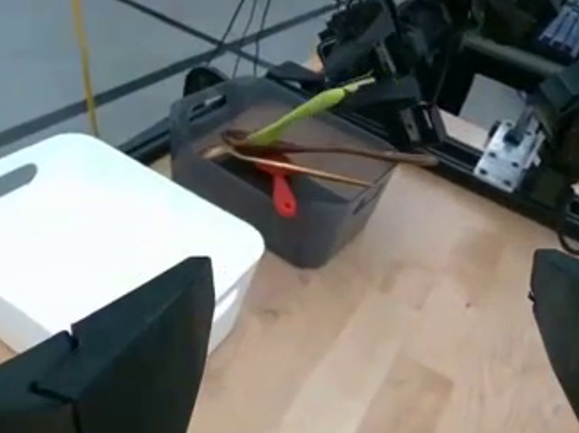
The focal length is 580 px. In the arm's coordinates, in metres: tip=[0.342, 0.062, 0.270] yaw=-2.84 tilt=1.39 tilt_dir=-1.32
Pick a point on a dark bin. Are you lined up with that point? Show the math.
Dark bin: pixel (304, 238)
Where the gripper would land if lowered straight down: below the image
Offset right in the image ≈ 0.039 m
Offset up in the image ≈ 0.299 m
Image right, in the arm's axes = (cos(yaw), sin(yaw)) = (cos(-2.84), sin(-2.84)) = (-0.955, -0.297)
Image up, in the arm's axes = (-sin(yaw), cos(yaw)) = (0.297, -0.955)
Move = offset right × image right + offset up × image up = 0.039 × (-0.955, -0.297) + 0.299 × (0.297, -0.955) = (0.052, -0.297) m
Target = tip + move = (0.342, 0.062) + (0.052, -0.297) = (0.394, -0.235) m
Length of the move = √(0.052² + (-0.297)²) = 0.302 m
Lined up (within 0.02 m)? 0.302 ≥ 0.02, so no
